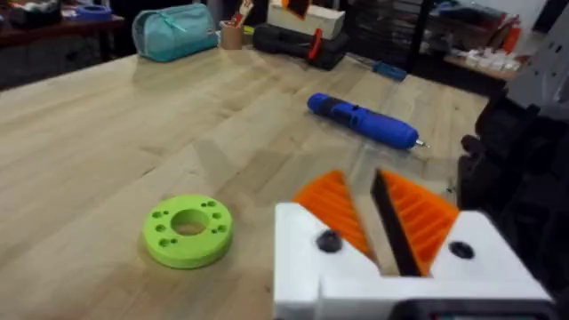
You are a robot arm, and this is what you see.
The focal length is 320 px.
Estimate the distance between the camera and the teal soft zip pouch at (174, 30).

70.1 cm

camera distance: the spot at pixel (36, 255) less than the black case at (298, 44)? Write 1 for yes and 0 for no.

1

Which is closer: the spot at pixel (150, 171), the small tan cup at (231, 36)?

The spot at pixel (150, 171)

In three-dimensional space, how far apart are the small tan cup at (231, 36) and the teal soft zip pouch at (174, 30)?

16.7 cm

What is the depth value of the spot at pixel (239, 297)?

29.5 cm

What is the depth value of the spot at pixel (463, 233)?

9.5 cm

